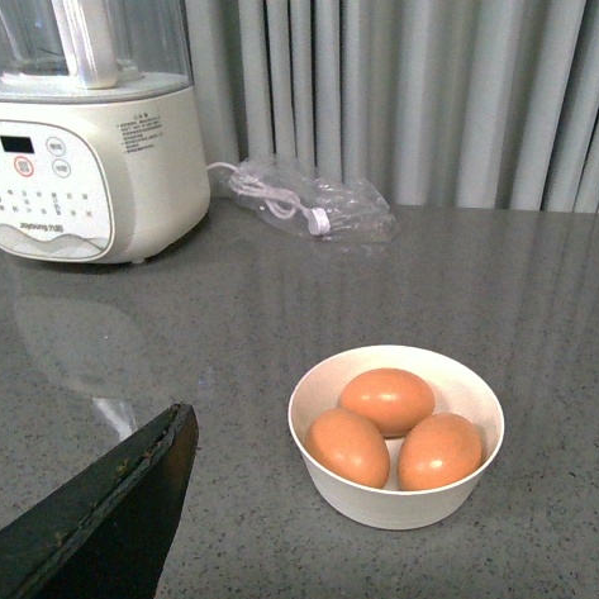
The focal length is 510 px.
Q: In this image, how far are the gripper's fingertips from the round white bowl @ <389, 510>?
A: 0.166 m.
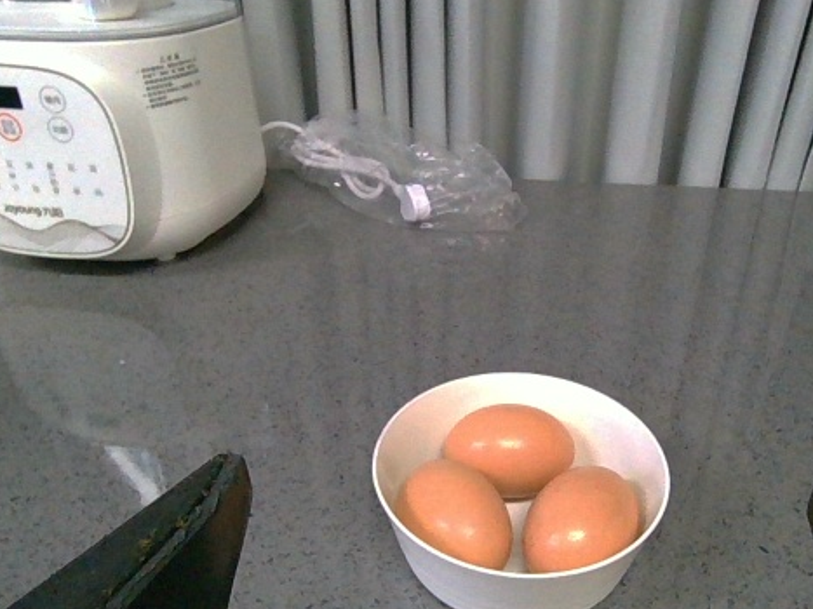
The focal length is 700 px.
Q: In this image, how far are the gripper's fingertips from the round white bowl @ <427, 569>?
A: 0.171 m.
